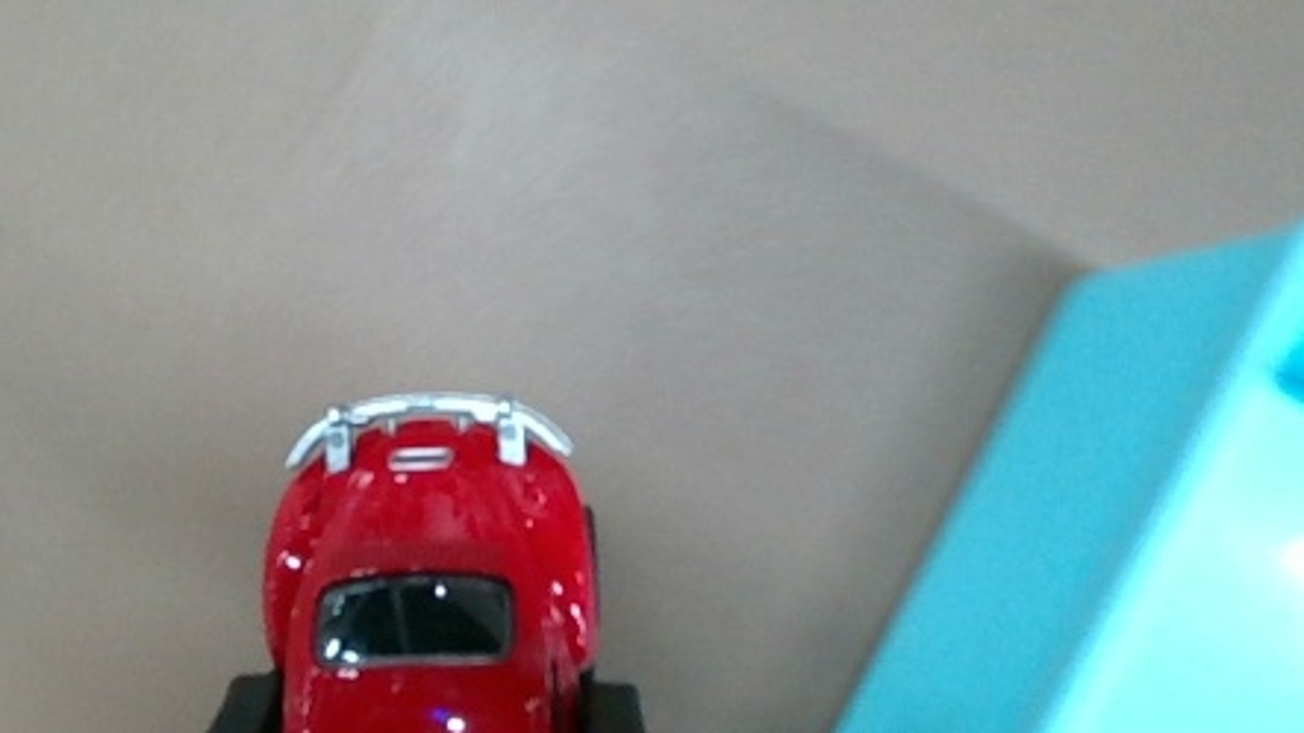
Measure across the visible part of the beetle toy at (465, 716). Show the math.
Real size ≈ 3.6 cm
Endpoints: (281, 716), (578, 716)
Apparent size = 578 − 281 = 297 px
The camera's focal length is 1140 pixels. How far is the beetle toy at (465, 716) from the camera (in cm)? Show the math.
Depth = focal length × real size / apparent size = 1140 × 3.6 / 297 = 13.8 cm
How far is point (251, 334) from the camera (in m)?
0.302
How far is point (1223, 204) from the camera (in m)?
0.307
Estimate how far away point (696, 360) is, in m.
0.305
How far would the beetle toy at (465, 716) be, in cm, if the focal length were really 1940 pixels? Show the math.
Depth = focal length × real size / apparent size = 1940 × 3.6 / 297 = 23.5 cm
